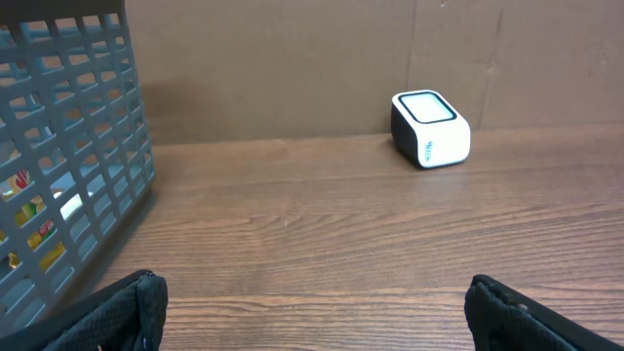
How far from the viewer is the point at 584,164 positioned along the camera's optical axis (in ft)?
1.549

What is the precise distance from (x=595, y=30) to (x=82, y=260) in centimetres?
79.6

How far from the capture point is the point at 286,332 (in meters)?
0.264

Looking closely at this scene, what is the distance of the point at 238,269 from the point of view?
12.99 inches

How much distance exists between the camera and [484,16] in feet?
1.707

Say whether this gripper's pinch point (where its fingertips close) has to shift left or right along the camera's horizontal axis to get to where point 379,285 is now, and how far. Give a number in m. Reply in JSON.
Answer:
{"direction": "right", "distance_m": 0.065}

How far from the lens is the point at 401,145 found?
536mm

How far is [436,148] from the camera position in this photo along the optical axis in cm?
46.9

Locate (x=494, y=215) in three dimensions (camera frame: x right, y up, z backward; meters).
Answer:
(0.220, -0.048, -0.381)

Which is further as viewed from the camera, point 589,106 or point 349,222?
point 589,106

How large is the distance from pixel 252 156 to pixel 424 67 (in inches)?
13.63

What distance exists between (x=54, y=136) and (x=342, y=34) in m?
0.443

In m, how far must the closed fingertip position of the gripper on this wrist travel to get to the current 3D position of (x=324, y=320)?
0.200

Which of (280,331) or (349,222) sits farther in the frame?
(349,222)

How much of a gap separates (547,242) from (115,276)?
46.0cm

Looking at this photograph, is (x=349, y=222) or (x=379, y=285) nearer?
(x=379, y=285)

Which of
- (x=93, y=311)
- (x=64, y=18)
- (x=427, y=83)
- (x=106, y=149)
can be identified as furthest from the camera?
(x=427, y=83)

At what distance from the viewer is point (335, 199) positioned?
0.432m

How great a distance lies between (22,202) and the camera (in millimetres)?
221

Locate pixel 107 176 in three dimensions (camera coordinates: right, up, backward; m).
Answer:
(-0.209, -0.001, -0.320)

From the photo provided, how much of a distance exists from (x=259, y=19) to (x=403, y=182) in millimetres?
361

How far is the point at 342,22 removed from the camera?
532mm

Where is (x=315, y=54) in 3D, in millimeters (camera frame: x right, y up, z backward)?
(4, 216, -559)

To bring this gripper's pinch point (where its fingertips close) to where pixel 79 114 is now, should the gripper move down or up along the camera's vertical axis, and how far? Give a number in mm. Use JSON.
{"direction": "up", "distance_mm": 91}

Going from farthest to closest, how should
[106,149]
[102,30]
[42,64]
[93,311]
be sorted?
[106,149] → [102,30] → [42,64] → [93,311]

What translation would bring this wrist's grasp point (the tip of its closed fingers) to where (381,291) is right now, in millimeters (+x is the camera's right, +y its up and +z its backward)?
(65, -74, -201)

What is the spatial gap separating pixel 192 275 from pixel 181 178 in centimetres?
22.4
